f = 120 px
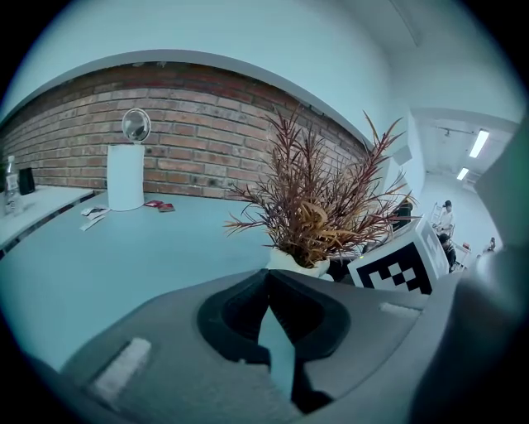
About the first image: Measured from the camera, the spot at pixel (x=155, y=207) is 14.6 inches away.
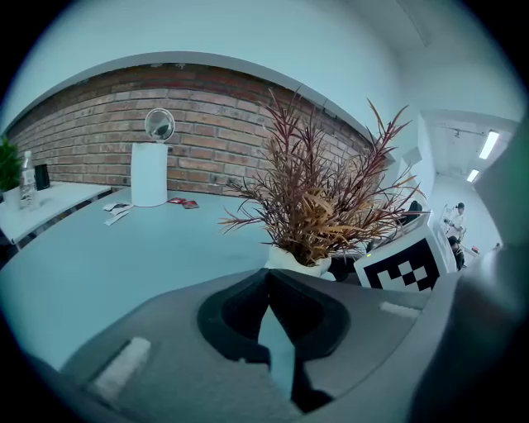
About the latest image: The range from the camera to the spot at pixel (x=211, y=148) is 21.8 inches.
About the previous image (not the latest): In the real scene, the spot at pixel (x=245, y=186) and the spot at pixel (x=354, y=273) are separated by 25.1 inches, point to point.
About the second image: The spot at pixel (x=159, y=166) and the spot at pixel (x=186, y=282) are 15.5 inches apart.
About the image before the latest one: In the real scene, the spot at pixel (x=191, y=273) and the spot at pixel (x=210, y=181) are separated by 19.7 inches, point to point.
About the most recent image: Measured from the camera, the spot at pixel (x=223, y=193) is 25.7 inches away.
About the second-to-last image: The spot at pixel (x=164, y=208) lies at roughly 15.0 inches from the camera.
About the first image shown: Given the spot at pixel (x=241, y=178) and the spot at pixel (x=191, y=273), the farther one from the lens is the spot at pixel (x=241, y=178).
